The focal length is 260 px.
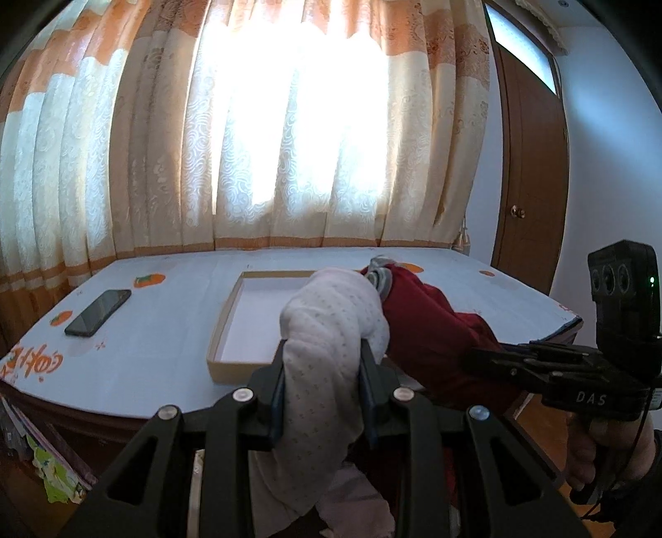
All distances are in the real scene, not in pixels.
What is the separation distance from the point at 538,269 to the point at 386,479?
5.195 feet

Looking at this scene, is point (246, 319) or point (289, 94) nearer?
point (246, 319)

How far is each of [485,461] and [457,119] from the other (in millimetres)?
958

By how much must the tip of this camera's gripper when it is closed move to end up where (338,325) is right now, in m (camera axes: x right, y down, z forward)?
(0.006, -0.017, -0.027)

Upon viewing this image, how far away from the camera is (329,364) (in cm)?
9.1

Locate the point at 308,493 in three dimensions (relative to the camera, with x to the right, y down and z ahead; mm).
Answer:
(-6, 88, 79)

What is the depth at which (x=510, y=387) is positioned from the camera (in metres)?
0.126

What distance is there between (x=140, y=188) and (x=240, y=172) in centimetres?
29.3

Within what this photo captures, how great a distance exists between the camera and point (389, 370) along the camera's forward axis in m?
0.094

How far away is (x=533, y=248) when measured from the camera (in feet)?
3.509

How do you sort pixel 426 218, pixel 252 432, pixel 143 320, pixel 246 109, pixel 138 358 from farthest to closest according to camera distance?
pixel 426 218
pixel 246 109
pixel 143 320
pixel 138 358
pixel 252 432

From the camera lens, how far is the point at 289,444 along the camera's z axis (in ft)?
0.263

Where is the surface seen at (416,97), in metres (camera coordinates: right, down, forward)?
(0.283, -0.571, 0.585)

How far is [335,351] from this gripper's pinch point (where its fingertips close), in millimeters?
36

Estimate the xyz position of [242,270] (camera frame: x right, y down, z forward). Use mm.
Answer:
(-179, -29, 538)

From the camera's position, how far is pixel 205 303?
38.2 centimetres

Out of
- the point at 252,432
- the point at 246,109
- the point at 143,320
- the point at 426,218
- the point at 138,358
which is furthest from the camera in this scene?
the point at 426,218

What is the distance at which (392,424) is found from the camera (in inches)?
2.69

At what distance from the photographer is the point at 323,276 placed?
132 mm

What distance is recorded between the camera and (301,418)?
8.3cm

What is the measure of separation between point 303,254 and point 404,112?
54.1 centimetres

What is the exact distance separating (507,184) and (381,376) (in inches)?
49.39

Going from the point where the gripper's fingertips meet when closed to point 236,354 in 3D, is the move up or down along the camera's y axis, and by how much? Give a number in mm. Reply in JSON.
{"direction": "down", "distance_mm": 48}

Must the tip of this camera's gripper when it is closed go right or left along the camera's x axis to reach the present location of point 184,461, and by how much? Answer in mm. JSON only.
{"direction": "left", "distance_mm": 42}

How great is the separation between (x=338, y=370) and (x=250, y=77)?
715mm
